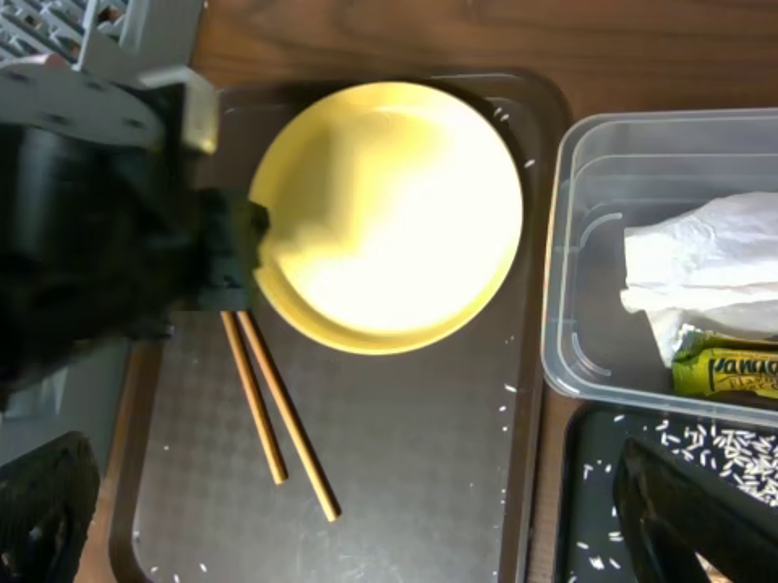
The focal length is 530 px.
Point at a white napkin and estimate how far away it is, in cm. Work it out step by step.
Position in the image: (754, 264)
Endpoints: (732, 197), (767, 335)
Apparent size = sqrt((767 - 732)^2 + (335 - 197)^2) = 142 px
Real size: about 7.5 cm
Distance = focal length * real size / apparent size = 530 * 7.5 / 142 = 28.0 cm
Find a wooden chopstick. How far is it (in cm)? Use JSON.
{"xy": [268, 442], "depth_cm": 37.5}
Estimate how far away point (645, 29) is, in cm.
34.1
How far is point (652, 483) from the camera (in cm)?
8.4
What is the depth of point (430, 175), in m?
0.37
